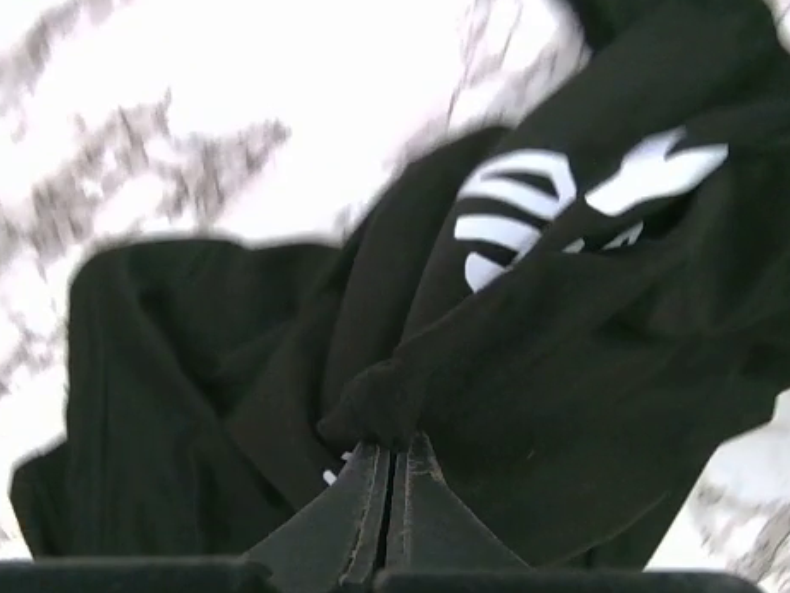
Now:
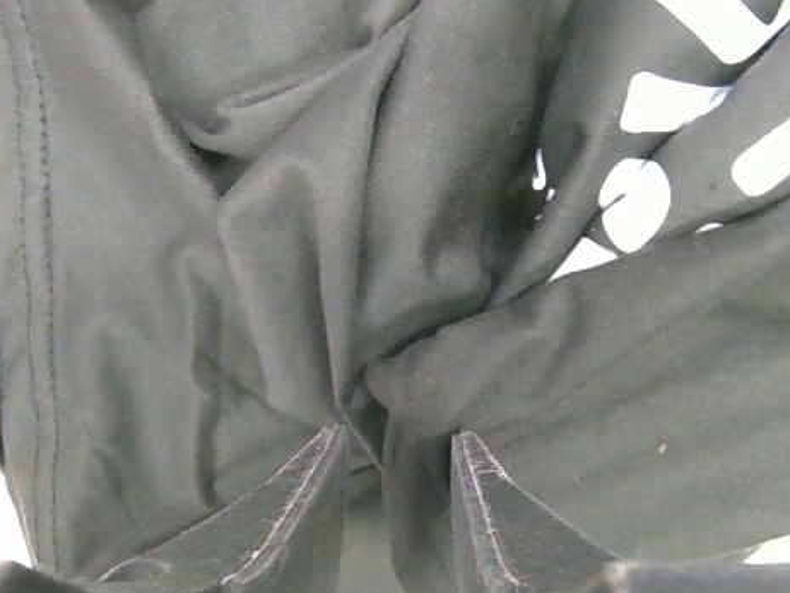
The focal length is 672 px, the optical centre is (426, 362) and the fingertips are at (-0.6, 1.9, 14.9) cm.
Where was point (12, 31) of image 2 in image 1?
[93, 330]
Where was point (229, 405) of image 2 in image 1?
[220, 541]
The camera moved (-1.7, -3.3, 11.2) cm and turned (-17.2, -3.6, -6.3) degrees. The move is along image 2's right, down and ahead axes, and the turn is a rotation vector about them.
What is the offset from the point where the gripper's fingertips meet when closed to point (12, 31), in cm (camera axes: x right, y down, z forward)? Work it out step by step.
Same point in image 1: (93, 330)
Lens distortion: small
With the camera's turn undone = (93, 330) rotated by (17.2, 3.6, 6.3) degrees = (140, 86)
Shift in x = 140 - 12 = 128 px
Pixels from centre = 140 - 426 = -286 px
Depth = (focal length × move right - pixels from centre × move ahead) / shift = (672 × (-1.7) - (-286) × 11.2) / 128 = (-1142.4 - (-3203.2)) / 128 = 2060.8 / 128 = 16.1 cm
Right of the camera ≈ -10.1 cm
Down from the camera ≈ -8.0 cm
From the fingertips = (right, down, depth) - fingertips = (-10.1, -8.0, 16.1) - (-0.6, 1.9, 14.9) = (-9.5, -9.9, 1.2) cm
Between the fingers? no
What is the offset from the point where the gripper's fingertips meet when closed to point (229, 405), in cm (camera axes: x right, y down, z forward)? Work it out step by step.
Same point in image 1: (220, 541)
Lens distortion: small
With the camera's turn undone = (220, 541) rotated by (17.2, 3.6, 6.3) degrees = (264, 314)
Shift in y = 314 - 405 = -91 px
Pixels from centre = 314 - 362 = -48 px
Depth = (focal length × move down - pixels from centre × move ahead) / shift = (672 × (-3.3) - (-48) × 11.2) / (-91) = (-2217.6 - (-537.6)) / (-91) = -1680 / (-91) = 18.5 cm
Right of the camera = (x - centre x) × depth / focal length = (229 - 426) × 18.5 / 672 = -5.4 cm
Down from the camera = (y - centre y) × depth / focal length = (405 - 362) × 18.5 / 672 = 1.2 cm
From the fingertips = (right, down, depth) - fingertips = (-5.4, 1.2, 18.5) - (-0.6, 1.9, 14.9) = (-4.8, -0.7, 3.6) cm
Between the fingers? no
